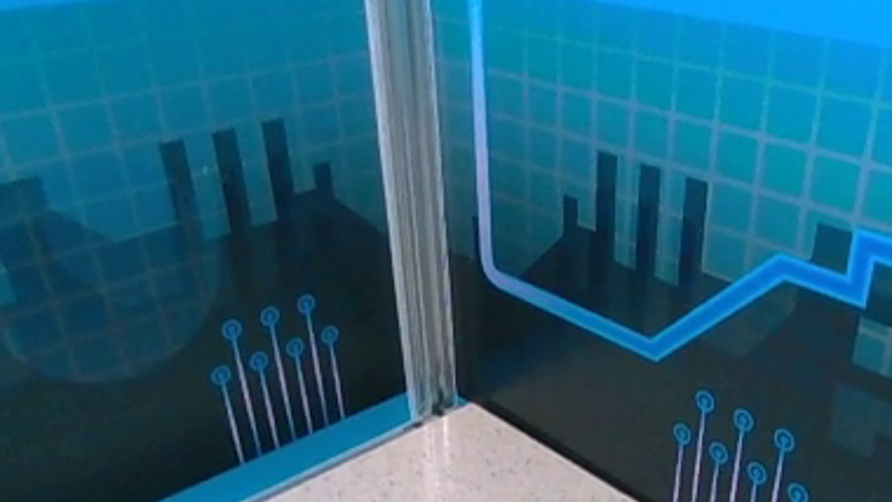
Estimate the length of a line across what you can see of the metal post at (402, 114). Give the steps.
Physical size ≈ 5.4 cm
Edge pixels: (377, 117), (438, 112)
Size in pixels = √((438 − 377)² + (117 − 112)²) = 61 px
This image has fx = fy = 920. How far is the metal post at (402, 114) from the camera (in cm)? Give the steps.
Distance = focal length × physical size ÷ size in pixels = 920 × 5.4 ÷ 61 = 81.4 cm
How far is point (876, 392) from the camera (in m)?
0.597
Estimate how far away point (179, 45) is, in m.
0.689
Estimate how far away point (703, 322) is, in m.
0.688
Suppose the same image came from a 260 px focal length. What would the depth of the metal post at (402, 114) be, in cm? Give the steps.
Distance = focal length × physical size ÷ size in pixels = 260 × 5.4 ÷ 61 = 23.0 cm
